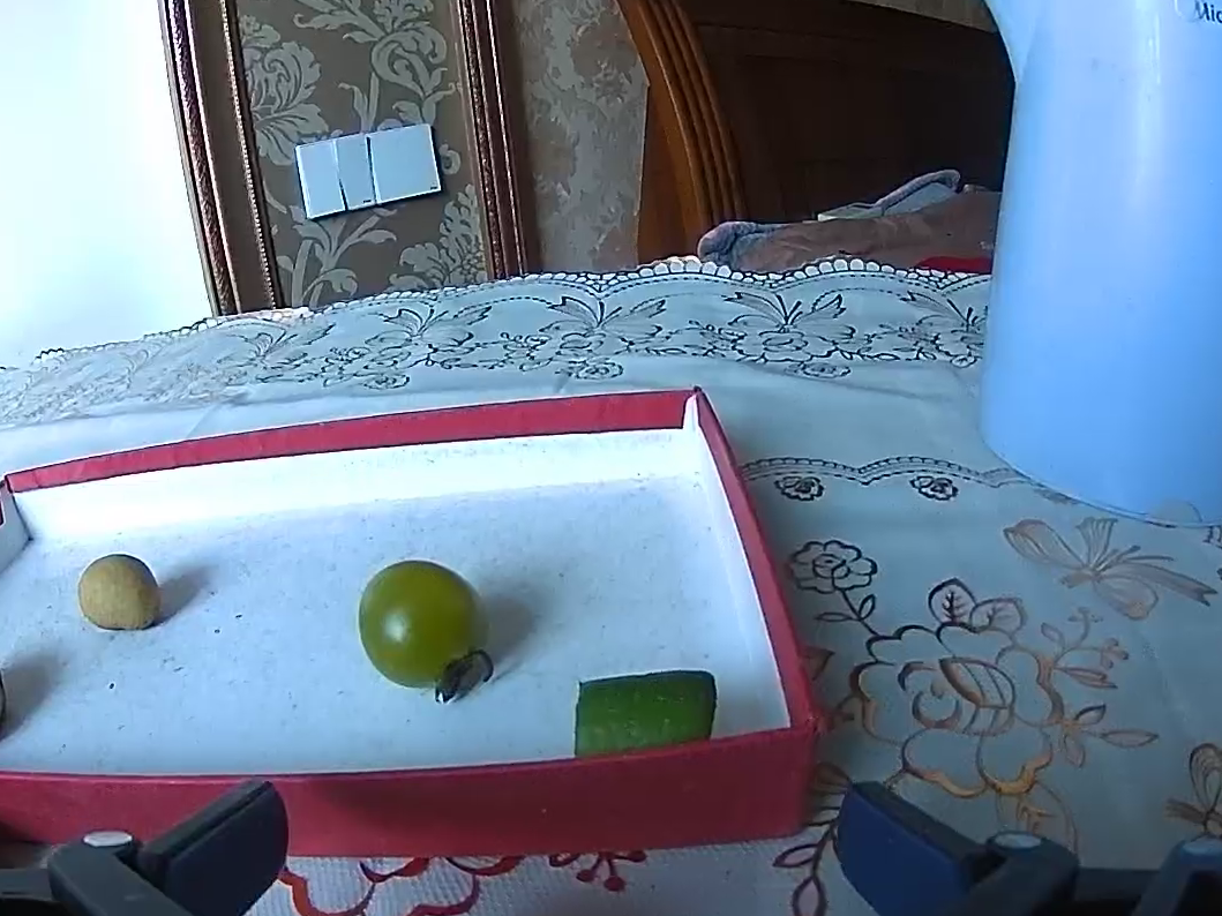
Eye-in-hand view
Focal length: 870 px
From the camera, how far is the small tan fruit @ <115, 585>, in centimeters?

Around 26.4 cm

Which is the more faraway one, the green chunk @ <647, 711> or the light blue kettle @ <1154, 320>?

The light blue kettle

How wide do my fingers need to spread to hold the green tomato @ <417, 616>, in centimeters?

Around 3.3 cm

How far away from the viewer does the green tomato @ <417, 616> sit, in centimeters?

Around 21.9 cm

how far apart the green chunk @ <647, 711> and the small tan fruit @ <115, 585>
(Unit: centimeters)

Around 19.2 cm

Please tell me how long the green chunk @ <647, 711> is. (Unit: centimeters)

Around 2.9 cm

